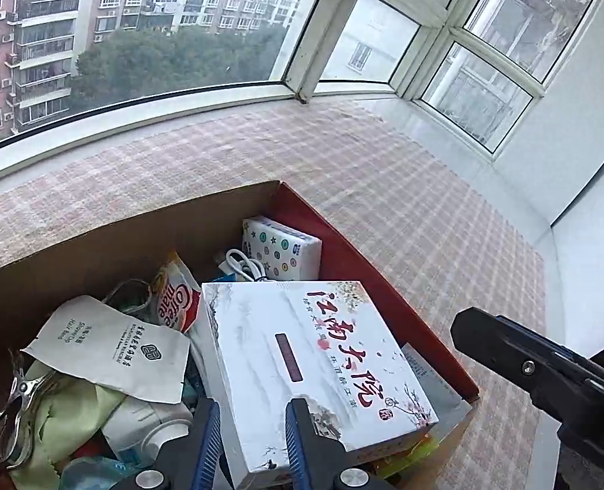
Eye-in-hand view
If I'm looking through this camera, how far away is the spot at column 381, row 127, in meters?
It's roughly 0.870 m from the lens.
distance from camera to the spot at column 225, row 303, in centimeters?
About 20.7 cm from the camera.
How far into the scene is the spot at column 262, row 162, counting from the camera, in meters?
Around 0.512 m.
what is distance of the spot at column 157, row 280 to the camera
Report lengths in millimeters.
About 263 mm from the camera.
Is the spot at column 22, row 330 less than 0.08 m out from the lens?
no
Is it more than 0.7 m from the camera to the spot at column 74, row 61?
no
